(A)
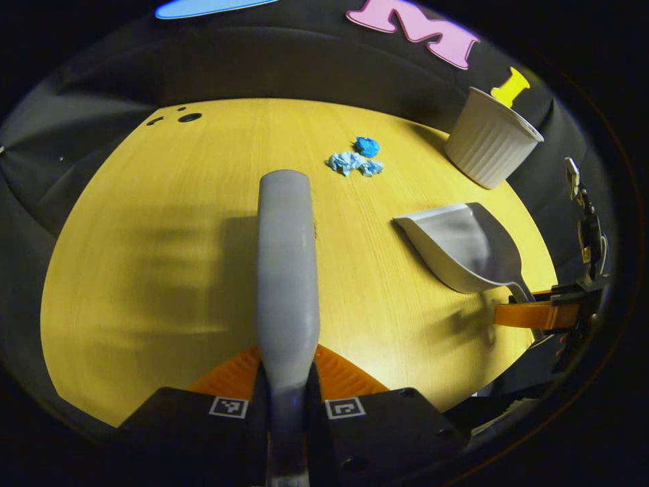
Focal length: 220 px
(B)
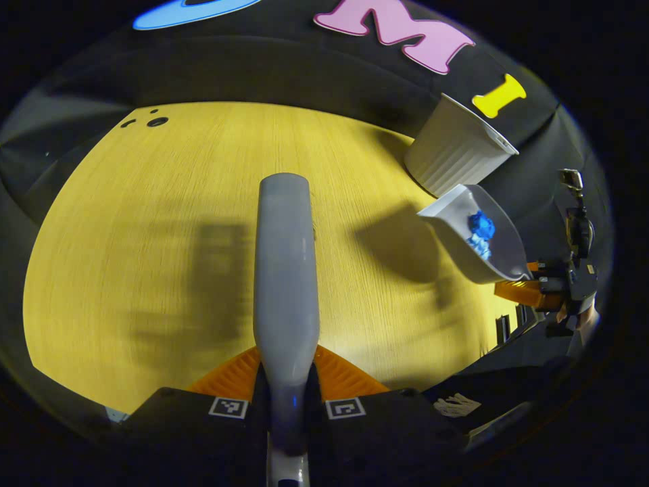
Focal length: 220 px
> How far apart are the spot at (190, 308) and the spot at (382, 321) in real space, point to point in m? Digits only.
0.205
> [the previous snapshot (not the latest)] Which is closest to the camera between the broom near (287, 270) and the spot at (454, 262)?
broom near (287, 270)
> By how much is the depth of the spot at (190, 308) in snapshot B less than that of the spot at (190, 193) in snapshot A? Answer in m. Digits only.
0.059
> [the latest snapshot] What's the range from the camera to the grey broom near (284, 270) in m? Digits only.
0.107
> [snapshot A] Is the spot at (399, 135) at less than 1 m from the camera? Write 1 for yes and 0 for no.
1
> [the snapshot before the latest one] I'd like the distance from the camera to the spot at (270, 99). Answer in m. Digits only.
0.433
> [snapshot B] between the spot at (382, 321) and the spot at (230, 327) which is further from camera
spot at (382, 321)
